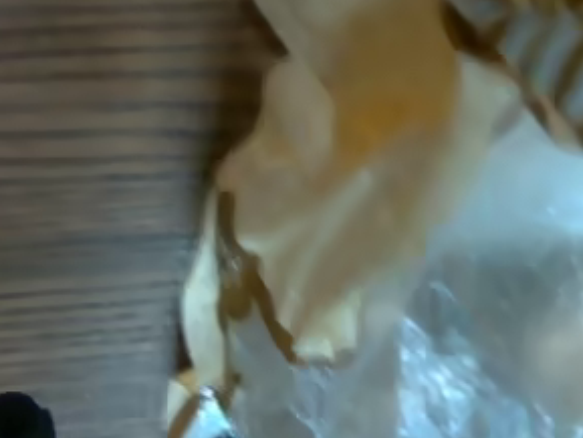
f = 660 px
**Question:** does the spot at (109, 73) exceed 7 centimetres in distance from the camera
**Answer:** Yes

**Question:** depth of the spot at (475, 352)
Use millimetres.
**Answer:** Roughly 105 millimetres

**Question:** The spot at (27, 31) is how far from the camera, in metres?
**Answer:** Roughly 0.133 metres

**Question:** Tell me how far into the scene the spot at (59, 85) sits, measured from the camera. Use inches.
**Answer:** Roughly 5.4 inches

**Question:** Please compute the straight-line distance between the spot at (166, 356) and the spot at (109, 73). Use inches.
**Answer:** Roughly 2.8 inches

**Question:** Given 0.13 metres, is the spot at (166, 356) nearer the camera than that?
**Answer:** No

